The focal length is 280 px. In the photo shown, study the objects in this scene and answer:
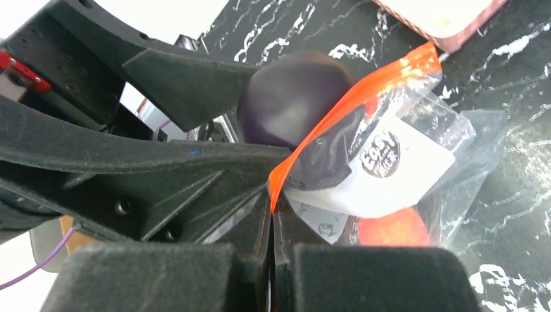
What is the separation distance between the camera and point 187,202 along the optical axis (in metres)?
0.12

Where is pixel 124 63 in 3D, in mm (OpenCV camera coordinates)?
(-87, -55, 160)

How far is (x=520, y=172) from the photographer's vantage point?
0.28 m

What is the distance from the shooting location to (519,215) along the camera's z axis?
278 millimetres

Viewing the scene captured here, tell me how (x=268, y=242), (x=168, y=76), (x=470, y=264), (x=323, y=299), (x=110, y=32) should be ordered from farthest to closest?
(x=470, y=264)
(x=168, y=76)
(x=110, y=32)
(x=268, y=242)
(x=323, y=299)

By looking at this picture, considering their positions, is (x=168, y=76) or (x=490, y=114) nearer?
(x=168, y=76)

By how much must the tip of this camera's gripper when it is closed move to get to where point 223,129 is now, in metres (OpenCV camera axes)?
(-0.094, -0.075, 0.397)

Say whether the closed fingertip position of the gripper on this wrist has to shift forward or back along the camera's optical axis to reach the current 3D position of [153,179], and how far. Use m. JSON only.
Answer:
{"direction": "back", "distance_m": 0.032}

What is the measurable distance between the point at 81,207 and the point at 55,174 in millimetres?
15

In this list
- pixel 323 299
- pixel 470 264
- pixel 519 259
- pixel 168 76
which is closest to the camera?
pixel 323 299

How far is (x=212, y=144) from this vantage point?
121mm

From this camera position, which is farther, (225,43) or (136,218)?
(225,43)

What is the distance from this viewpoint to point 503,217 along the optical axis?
0.937 feet

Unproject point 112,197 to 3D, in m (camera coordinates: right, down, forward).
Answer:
(-0.068, 0.016, 0.117)

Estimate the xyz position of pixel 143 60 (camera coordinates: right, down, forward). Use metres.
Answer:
(-0.075, -0.056, 0.160)

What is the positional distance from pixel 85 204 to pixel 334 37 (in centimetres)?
38.4

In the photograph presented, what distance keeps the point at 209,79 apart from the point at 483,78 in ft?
0.95

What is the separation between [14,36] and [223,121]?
0.43m

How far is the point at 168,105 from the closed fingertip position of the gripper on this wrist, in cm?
8.9

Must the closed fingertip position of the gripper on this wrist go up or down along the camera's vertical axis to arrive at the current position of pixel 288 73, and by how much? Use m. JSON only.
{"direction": "up", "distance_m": 0.062}

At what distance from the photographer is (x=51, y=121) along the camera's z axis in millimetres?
95

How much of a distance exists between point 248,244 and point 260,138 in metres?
0.07

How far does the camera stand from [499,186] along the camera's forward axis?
28.8 cm

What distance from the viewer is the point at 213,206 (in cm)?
14.0

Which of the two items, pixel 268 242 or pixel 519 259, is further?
pixel 519 259

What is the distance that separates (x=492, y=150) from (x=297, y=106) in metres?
0.26

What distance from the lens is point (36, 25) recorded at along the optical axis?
0.13m
